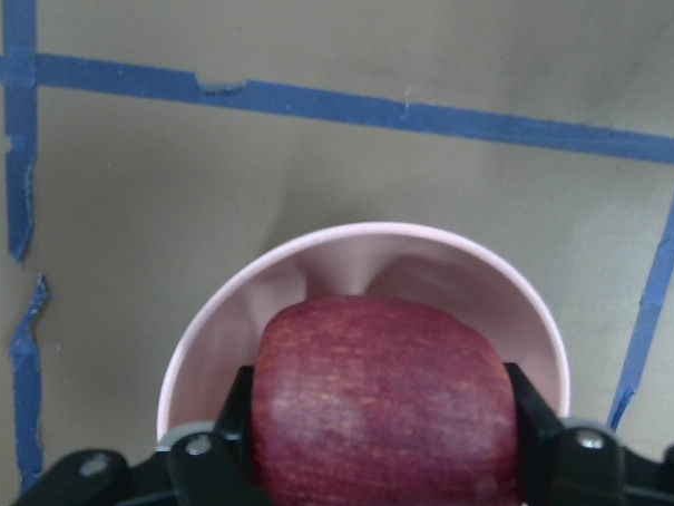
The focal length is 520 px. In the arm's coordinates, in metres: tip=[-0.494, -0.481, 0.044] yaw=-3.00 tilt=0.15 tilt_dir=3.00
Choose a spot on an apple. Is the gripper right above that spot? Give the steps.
Apple: at (383, 417)
Where the gripper would land: (377, 392)
Error right in the image ~ -0.005 m
Error up in the image ~ 0.012 m (measured in the arm's xy plane; from this camera angle, the point appears below the landing spot)
Image right, in the arm's axes = (cos(yaw), sin(yaw)) = (cos(-3.00), sin(-3.00)) = (-0.990, -0.141)
Image up, in the arm's axes = (-sin(yaw), cos(yaw)) = (0.141, -0.990)
Move = error right * image right + error up * image up = -0.005 * (-0.990, -0.141) + 0.012 * (0.141, -0.990) = (0.007, -0.011) m
Goal = tip + move = (-0.494, -0.481) + (0.007, -0.011) = (-0.487, -0.492) m
Length of the move = sqrt(0.007**2 + (-0.011)**2) = 0.013 m
Lined up (within 0.02 m)? 0.013 < 0.02, so yes
